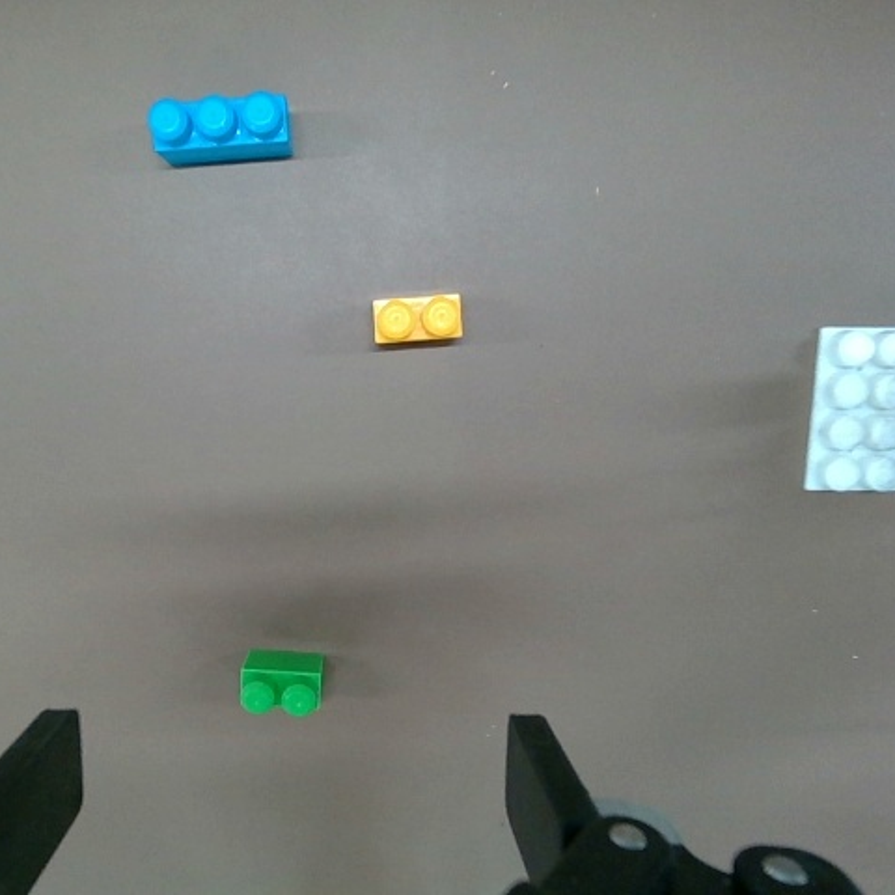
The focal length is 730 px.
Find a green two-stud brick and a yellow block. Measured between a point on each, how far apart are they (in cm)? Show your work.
Green two-stud brick: at (282, 681), depth ≈ 57.0 cm
Yellow block: at (418, 321), depth ≈ 51.9 cm
Gap across the image ≈ 29.3 cm
Depth gap = 57.0 - 51.9 = 5.1 cm
Distance = sqrt(gap across the image^2 + depth gap^2) = sqrt(29.3^2 + 5.1^2) = 29.7 cm
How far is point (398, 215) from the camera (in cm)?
54.2
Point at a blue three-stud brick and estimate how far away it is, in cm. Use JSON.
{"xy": [222, 127], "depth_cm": 49.0}
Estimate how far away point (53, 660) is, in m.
0.607
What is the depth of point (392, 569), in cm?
58.7
